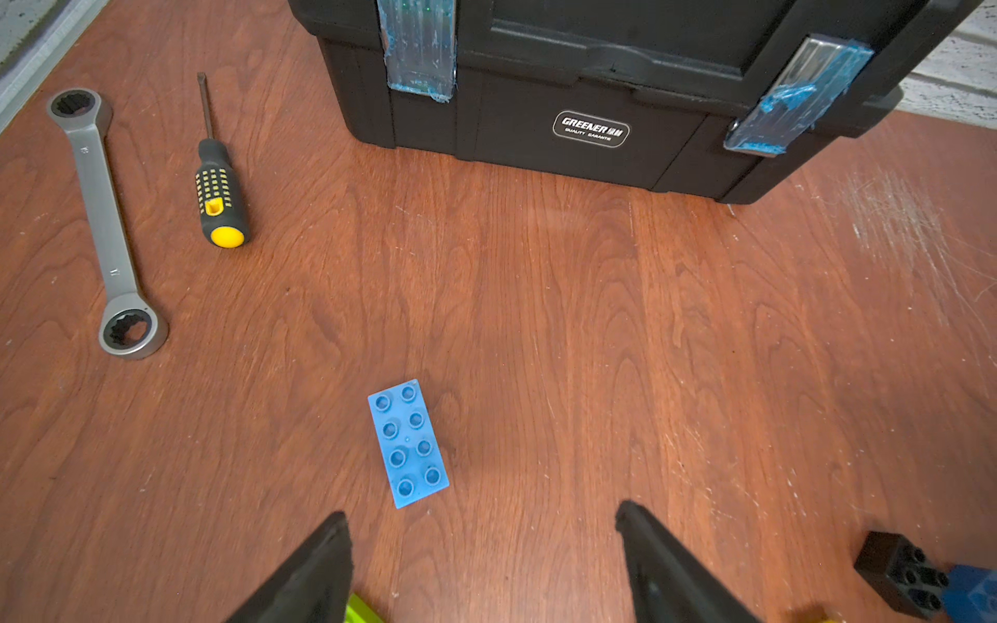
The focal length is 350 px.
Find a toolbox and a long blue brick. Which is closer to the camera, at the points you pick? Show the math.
Toolbox: pixel (594, 108), depth ~ 24.8 cm
Long blue brick: pixel (408, 443), depth ~ 20.5 cm
Comparison: 20.5 < 24.8
Closer: long blue brick
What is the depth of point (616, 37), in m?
0.208
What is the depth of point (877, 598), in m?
0.224
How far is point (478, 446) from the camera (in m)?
0.227
